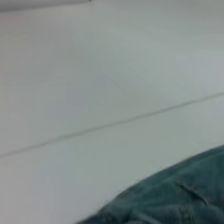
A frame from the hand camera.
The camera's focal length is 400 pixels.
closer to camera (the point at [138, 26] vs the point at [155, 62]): point at [155, 62]
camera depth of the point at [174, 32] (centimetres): 80.9
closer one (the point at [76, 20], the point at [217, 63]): point at [217, 63]
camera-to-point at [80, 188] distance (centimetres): 35.2
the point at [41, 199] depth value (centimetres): 33.8
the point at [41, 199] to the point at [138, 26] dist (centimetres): 57.0
